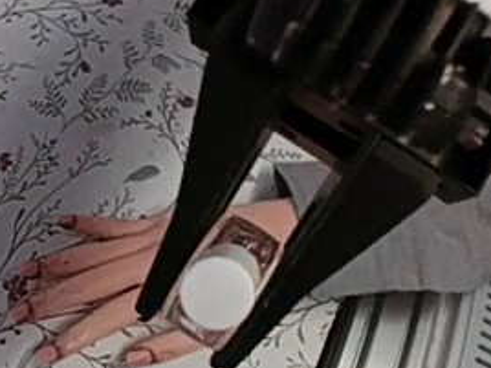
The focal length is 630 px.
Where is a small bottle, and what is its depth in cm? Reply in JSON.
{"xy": [215, 295], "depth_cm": 15.8}
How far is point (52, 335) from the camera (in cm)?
34.5
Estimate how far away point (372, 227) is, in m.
0.158
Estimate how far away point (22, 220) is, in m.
0.380
